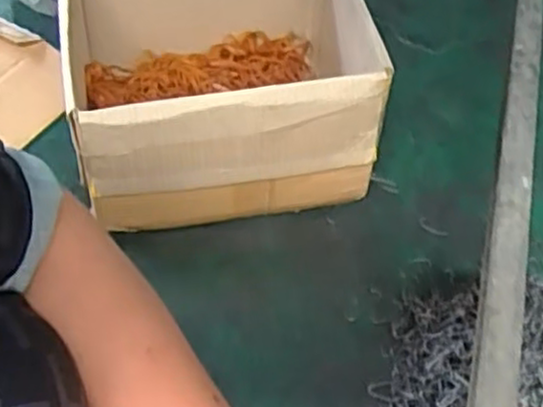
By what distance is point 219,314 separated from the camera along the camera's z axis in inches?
30.58

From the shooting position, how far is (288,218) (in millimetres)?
835

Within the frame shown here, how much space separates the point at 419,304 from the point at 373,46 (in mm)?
263

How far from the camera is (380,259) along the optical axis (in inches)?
31.57

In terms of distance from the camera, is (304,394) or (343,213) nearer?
(304,394)

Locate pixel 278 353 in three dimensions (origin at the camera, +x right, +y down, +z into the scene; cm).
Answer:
(0.7, 15.0, 74.3)

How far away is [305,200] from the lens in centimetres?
81.6

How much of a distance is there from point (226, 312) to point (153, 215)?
129 millimetres

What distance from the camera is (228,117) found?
2.187ft

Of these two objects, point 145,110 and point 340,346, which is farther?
point 340,346

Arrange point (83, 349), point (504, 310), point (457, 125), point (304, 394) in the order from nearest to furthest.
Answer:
point (83, 349), point (504, 310), point (304, 394), point (457, 125)

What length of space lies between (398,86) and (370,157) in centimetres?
22.0

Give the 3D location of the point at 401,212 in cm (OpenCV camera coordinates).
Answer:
(15.0, 0.9, 84.0)

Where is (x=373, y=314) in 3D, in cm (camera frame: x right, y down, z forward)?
(10.4, 11.3, 75.8)

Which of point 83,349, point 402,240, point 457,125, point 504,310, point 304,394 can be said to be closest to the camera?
point 83,349

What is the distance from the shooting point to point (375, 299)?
2.523 feet

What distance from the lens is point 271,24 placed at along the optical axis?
0.919m

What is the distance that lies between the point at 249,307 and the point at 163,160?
0.190m

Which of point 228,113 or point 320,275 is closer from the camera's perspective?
point 228,113

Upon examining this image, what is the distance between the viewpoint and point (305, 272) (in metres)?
0.799

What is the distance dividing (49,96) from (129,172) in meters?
0.330

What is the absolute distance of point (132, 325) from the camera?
1.190 feet

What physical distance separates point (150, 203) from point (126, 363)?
40.7 cm
